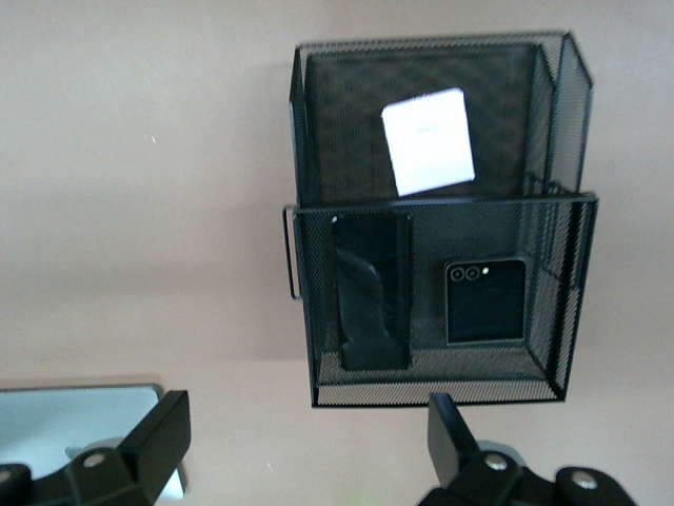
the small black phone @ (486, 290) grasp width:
2.8 in
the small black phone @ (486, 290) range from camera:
14.3 in
